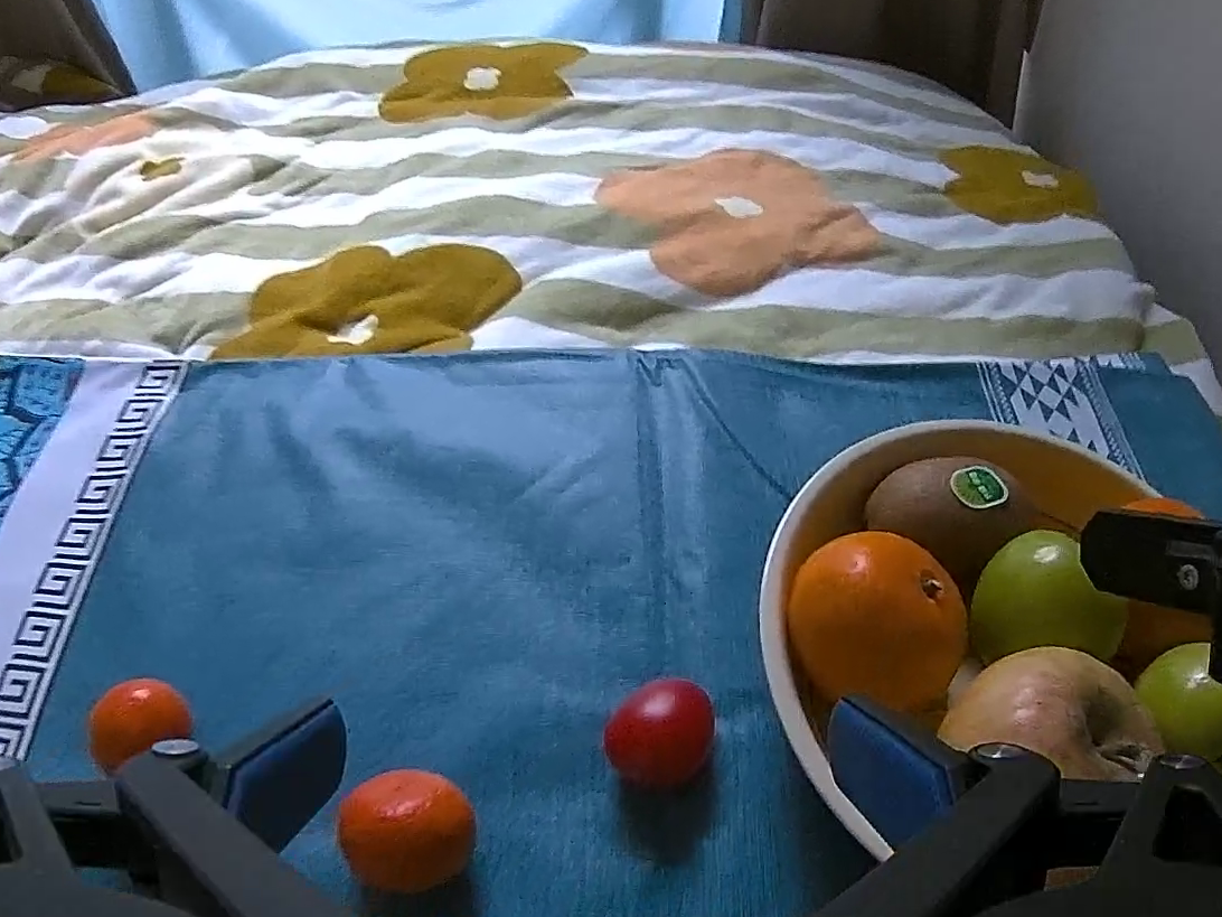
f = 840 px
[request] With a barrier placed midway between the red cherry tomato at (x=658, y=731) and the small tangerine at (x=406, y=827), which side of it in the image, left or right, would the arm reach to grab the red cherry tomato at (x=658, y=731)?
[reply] right
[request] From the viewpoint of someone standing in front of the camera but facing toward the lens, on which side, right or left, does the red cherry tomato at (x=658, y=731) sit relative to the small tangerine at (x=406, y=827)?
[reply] left
